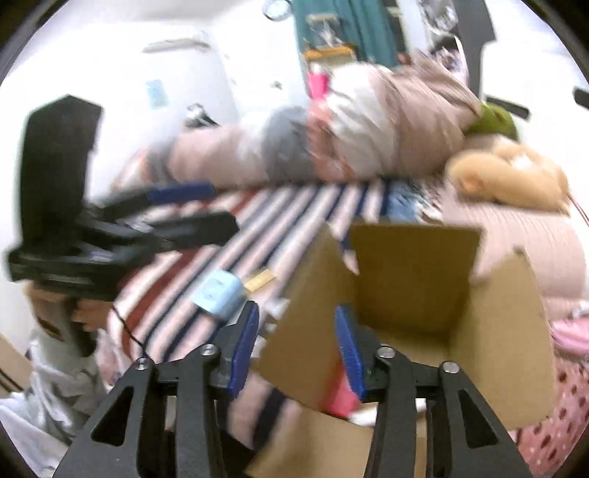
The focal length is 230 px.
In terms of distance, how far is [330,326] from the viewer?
214 mm

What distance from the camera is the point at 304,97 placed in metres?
2.58

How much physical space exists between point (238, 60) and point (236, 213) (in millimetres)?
3303

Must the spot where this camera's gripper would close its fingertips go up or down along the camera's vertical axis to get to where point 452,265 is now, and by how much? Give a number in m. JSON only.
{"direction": "up", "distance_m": 0.022}

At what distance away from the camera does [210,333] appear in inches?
13.55

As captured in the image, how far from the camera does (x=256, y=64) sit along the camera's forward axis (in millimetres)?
2401

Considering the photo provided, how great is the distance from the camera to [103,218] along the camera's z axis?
10.3 cm

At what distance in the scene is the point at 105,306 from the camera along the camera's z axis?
127 mm

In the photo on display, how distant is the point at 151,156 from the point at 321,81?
2.19 meters

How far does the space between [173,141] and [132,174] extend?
241mm

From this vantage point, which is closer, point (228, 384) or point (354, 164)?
point (228, 384)

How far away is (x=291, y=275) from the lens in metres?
0.42

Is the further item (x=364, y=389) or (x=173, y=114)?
(x=173, y=114)

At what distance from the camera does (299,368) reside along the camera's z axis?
175 millimetres

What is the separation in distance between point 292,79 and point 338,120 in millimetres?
2746

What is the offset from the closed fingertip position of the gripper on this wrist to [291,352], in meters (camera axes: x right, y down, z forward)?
(-0.003, 0.043, 0.037)

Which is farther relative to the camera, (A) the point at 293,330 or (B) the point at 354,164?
(B) the point at 354,164

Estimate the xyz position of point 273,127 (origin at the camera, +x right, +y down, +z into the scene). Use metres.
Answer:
(-0.065, -0.387, 0.635)

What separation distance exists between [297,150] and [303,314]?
572mm

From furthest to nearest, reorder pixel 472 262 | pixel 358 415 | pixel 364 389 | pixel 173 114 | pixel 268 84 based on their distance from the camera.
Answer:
pixel 268 84 → pixel 173 114 → pixel 358 415 → pixel 472 262 → pixel 364 389

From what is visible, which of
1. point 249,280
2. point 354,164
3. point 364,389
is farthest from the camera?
point 354,164

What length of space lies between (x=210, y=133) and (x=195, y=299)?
0.64 m

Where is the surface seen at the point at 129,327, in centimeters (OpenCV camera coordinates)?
(-35.6, 16.4, 37.6)

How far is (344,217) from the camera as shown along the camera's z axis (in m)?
0.53

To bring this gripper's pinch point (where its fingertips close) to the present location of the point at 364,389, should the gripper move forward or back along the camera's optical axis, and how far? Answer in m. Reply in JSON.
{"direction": "back", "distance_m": 0.067}

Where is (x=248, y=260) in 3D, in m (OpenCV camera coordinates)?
(-0.095, 0.020, 0.470)

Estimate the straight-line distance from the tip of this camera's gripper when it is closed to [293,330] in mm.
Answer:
47
